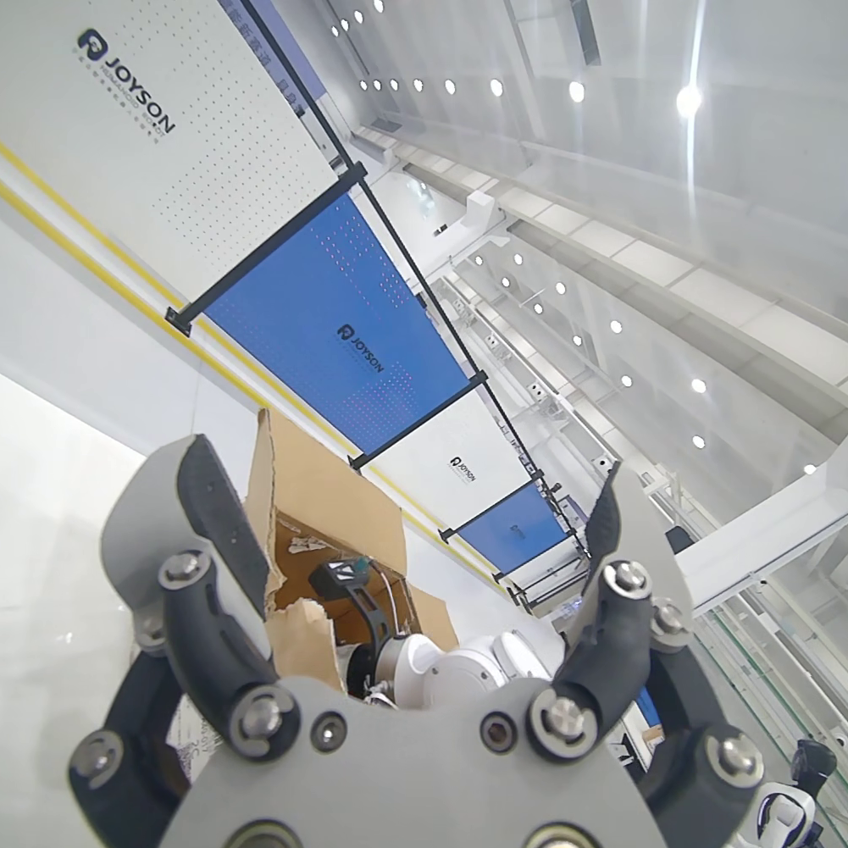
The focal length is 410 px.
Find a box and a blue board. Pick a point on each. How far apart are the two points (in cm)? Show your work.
Box: at (309, 511), depth ≈ 48.1 cm
Blue board: at (328, 315), depth ≈ 223.0 cm
Offset across the image ≈ 88.2 cm
Depth offset = 223.0 - 48.1 = 174.9 cm
Straight-line distance = √(offset across the image² + depth offset²) = √(88.2² + 174.9²) = 195.9 cm
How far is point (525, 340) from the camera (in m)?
10.010
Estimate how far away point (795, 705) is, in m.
7.043
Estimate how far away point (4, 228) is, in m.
1.304
